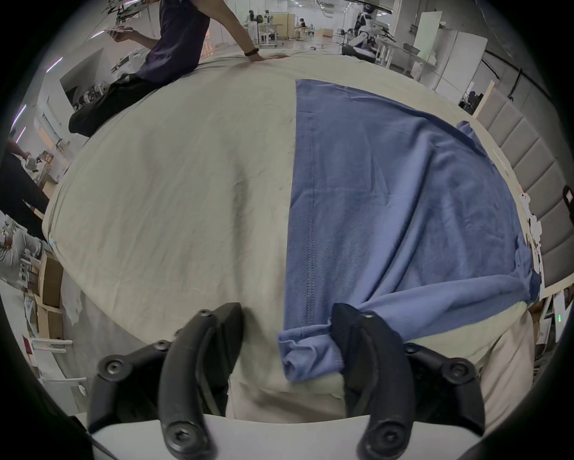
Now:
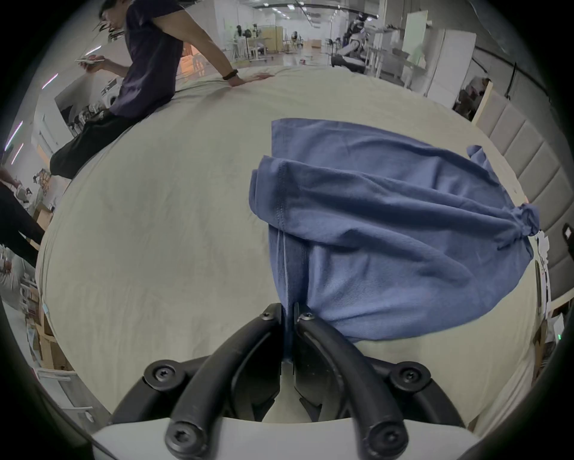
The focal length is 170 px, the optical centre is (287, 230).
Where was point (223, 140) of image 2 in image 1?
[257, 90]
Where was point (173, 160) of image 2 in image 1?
[216, 100]
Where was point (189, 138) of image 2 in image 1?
[227, 89]
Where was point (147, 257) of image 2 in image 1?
[198, 147]
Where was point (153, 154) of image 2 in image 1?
[193, 99]
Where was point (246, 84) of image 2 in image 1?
[267, 60]
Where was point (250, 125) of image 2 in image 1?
[278, 84]
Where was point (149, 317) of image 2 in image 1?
[194, 181]
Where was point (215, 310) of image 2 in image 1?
[260, 166]
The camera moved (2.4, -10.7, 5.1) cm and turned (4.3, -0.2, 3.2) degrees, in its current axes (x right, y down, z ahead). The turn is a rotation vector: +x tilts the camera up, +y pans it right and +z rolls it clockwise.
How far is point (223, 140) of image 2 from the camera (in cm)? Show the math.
Same point in image 1: (257, 90)
Lens distortion: too large to triangulate
Depth ≈ 21.3 cm
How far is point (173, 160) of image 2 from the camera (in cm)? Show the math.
Same point in image 1: (216, 100)
Lens distortion: too large to triangulate
Depth ≈ 19.8 cm
